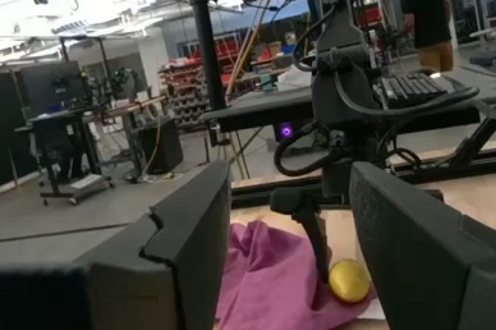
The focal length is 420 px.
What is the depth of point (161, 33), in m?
4.91
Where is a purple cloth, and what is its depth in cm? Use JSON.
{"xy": [278, 298], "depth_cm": 44.5}
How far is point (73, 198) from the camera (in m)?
3.82
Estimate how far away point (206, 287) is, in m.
0.08
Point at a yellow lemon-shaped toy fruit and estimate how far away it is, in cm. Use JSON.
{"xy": [348, 274], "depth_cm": 41.9}
